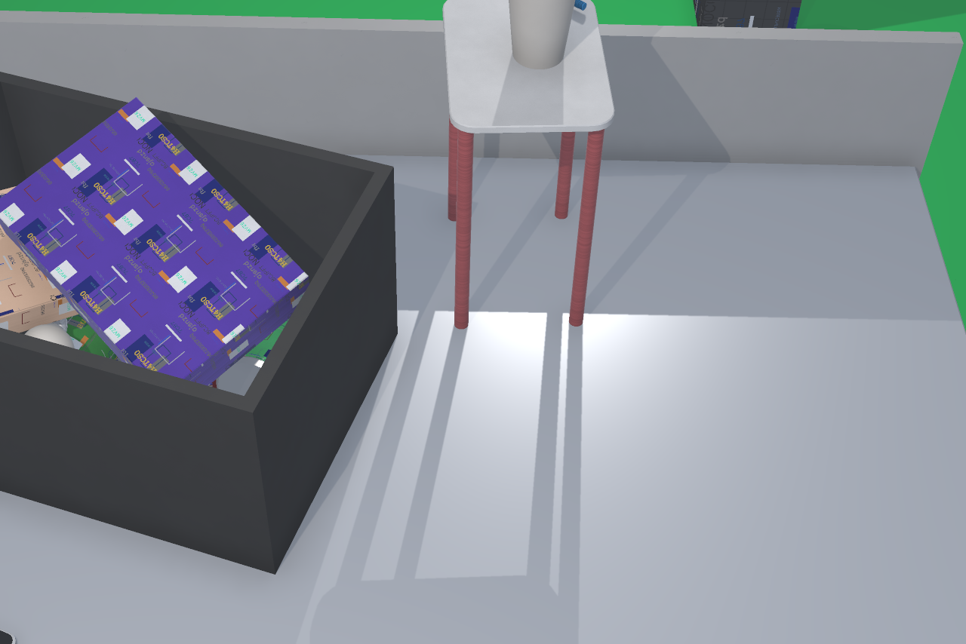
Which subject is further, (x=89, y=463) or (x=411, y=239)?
(x=411, y=239)

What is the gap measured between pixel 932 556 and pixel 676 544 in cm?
22.7

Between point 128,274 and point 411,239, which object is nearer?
point 128,274

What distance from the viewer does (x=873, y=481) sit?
4.417 feet

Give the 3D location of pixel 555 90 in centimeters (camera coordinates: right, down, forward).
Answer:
(6.4, -20.6, 129.5)

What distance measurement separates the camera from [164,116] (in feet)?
4.38

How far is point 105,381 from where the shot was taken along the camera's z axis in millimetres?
1134

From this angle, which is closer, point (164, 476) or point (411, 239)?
point (164, 476)

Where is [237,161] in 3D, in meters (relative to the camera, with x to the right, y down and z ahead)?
(-0.225, -0.147, 1.336)

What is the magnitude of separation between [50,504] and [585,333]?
53.7 centimetres

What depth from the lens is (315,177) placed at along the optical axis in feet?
4.32

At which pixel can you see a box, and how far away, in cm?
(153, 249), 120.2 cm

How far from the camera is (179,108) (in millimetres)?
1598

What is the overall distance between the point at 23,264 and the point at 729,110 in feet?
2.54

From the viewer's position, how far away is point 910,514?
1.32 metres

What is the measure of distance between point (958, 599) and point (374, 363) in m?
0.57

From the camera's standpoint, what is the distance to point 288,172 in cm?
132.4

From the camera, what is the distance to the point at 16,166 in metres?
1.43
